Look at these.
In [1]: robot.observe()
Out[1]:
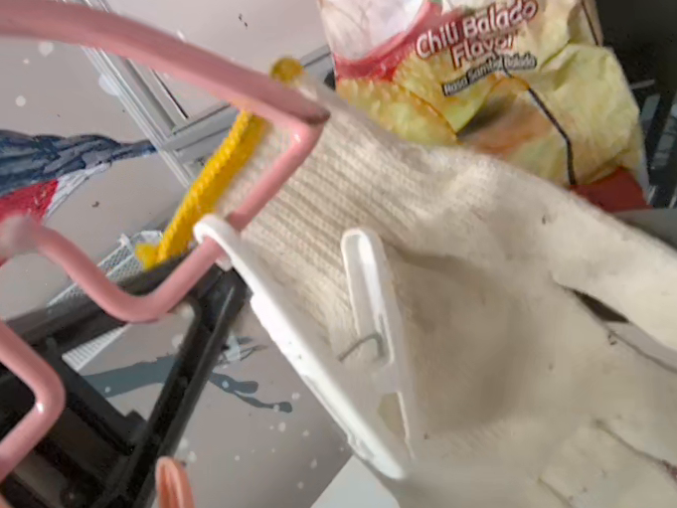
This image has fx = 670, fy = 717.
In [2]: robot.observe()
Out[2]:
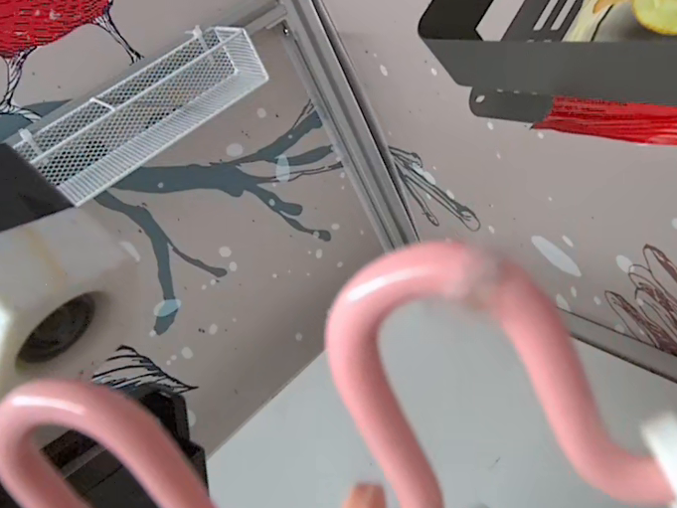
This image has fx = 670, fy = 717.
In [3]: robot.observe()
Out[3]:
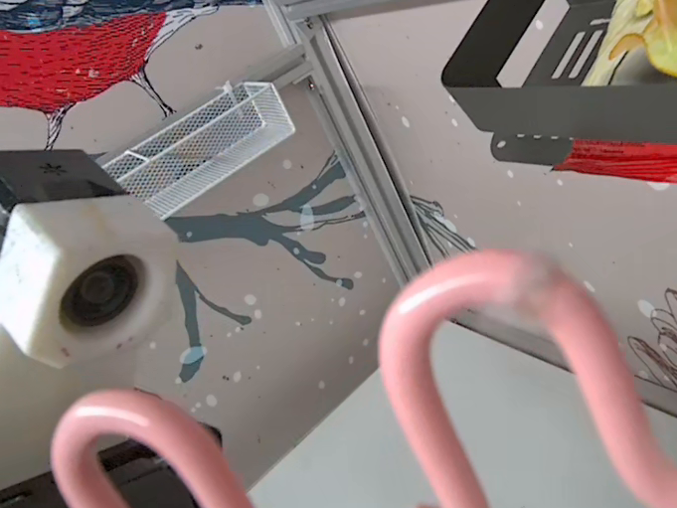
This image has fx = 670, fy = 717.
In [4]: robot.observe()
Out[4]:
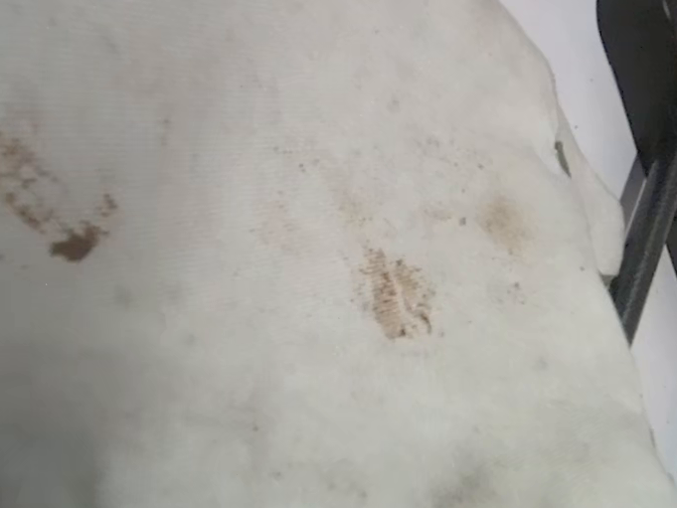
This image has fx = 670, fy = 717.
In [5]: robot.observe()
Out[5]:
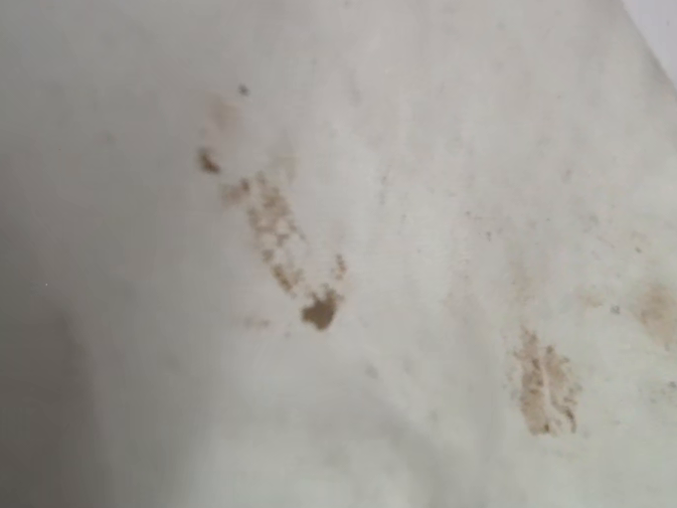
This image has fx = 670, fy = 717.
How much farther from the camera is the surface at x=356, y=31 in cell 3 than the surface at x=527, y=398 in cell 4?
59.4 cm
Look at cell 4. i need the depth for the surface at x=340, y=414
12.2 cm
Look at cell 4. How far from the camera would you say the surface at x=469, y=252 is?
14.7 cm
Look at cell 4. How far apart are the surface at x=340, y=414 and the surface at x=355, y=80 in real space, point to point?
6.0 cm
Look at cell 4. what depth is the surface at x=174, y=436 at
10.6 cm
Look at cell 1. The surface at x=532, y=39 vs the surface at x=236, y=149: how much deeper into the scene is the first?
5.1 cm
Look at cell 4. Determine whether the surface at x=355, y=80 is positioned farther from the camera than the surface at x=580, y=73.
No
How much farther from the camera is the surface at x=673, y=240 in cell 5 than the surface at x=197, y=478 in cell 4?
2.8 cm
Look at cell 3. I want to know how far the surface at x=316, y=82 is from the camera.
79.9 cm
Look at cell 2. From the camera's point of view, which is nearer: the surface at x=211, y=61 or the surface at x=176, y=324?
The surface at x=211, y=61
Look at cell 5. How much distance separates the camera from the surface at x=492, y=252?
11.3 cm
